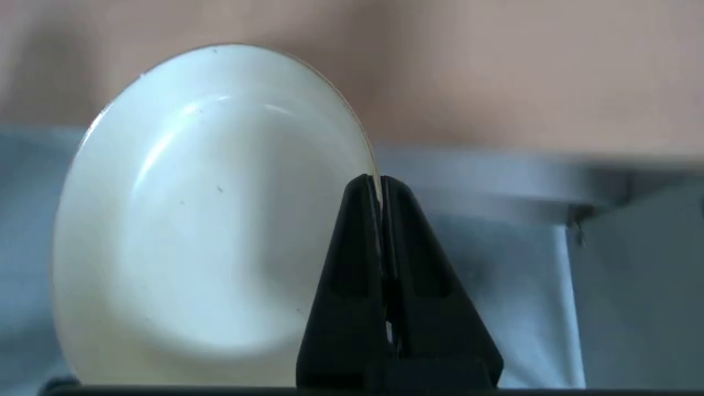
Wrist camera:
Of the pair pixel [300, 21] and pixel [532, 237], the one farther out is pixel [532, 237].
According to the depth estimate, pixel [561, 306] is 834 millimeters from the camera.
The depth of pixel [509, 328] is 859 millimeters.
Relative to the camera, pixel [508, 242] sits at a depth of 891 millimeters.
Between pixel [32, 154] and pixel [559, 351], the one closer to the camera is pixel [32, 154].
